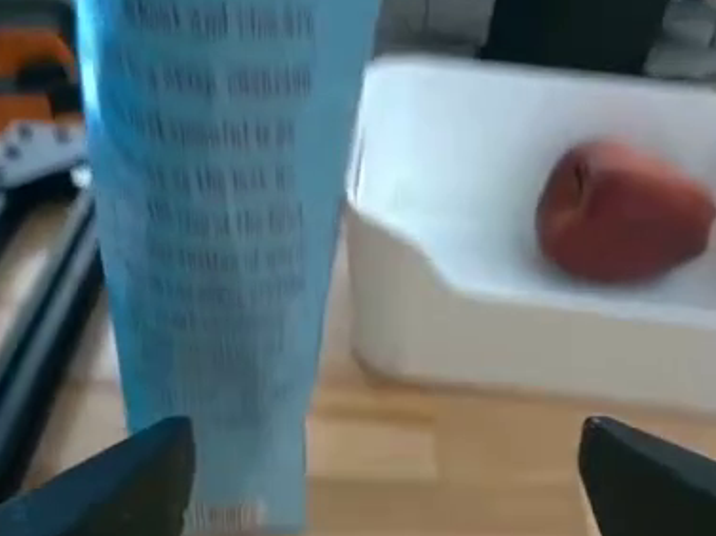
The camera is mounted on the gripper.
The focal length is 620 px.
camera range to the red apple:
264 millimetres
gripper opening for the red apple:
75 millimetres
